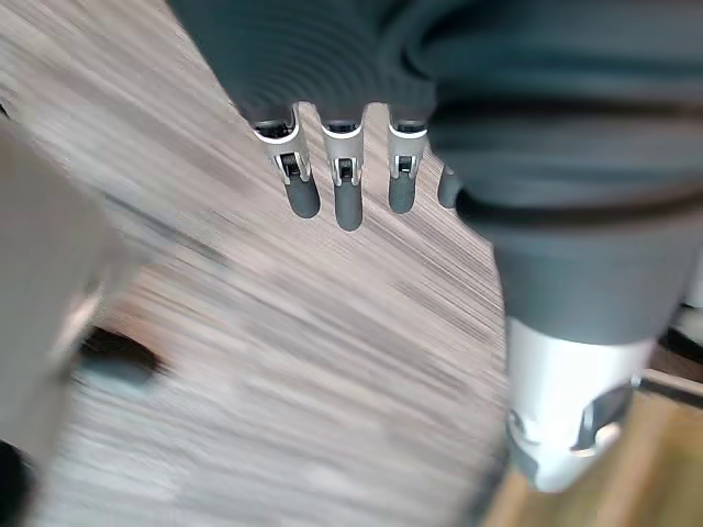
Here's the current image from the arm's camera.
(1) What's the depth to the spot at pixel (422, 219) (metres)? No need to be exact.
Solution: 0.67
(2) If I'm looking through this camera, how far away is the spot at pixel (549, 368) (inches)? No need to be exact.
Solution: 3
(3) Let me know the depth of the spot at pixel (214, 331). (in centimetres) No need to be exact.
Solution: 53
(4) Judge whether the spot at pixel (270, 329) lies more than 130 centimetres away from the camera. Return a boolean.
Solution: false
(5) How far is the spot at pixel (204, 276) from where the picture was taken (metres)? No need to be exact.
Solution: 0.52
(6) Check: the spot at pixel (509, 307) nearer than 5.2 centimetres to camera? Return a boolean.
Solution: false
